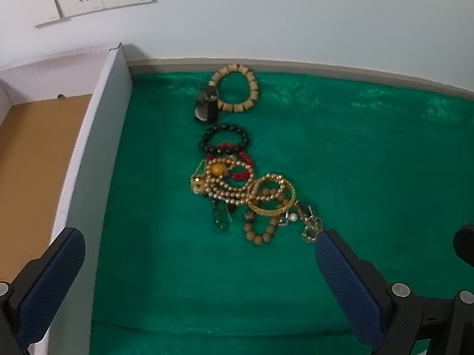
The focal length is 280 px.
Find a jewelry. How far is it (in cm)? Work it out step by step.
Position in the image: (214, 149)
Edge pixels: (201, 139), (249, 139)
Apparent size = 249 - 201 = 48 px
Physical size ≈ 7.5 cm
Depth = focal length · physical size / apparent size = 280 · 7.5 / 48 = 43.8 cm
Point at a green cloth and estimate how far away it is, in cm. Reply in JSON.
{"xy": [197, 308], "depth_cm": 29.5}
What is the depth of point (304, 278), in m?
0.31
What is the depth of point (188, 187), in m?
0.39
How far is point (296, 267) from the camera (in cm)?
31.5
